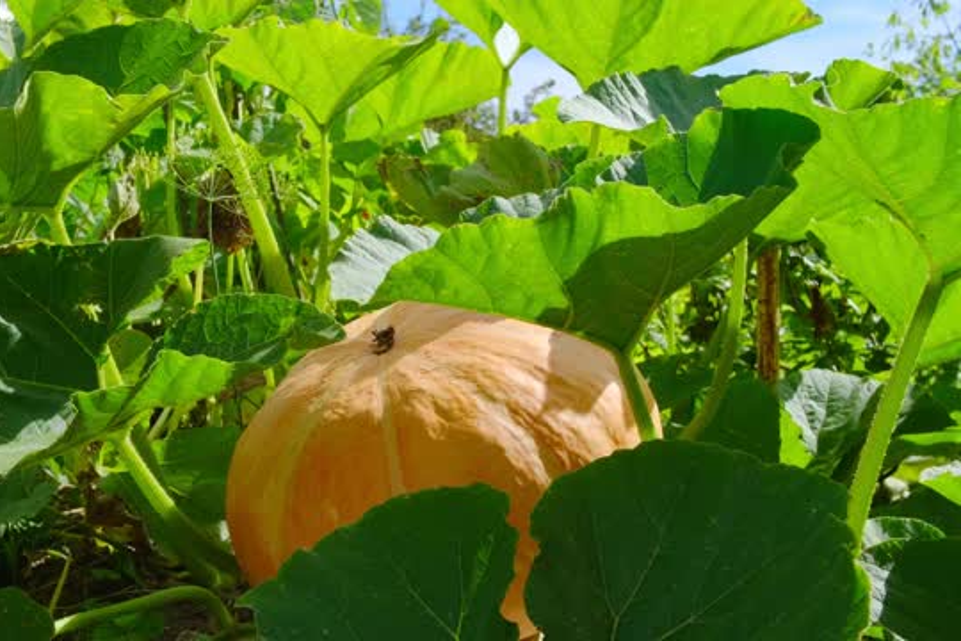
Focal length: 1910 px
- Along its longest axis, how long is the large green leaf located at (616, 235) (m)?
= 0.33
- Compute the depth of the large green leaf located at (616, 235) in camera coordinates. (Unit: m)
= 1.32
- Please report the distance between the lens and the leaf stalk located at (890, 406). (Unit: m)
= 1.33
